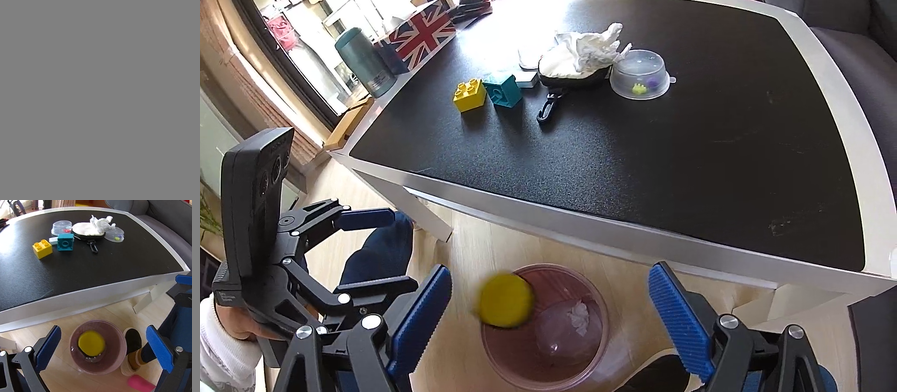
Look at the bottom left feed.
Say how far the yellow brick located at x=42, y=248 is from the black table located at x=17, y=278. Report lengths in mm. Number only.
71

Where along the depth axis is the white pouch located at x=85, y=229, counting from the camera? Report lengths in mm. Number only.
222

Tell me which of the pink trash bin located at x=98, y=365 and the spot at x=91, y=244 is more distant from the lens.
pink trash bin located at x=98, y=365

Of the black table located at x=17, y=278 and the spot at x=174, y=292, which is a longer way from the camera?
spot at x=174, y=292

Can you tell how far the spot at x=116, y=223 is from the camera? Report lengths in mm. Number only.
334

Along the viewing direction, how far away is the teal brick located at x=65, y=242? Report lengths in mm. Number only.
181

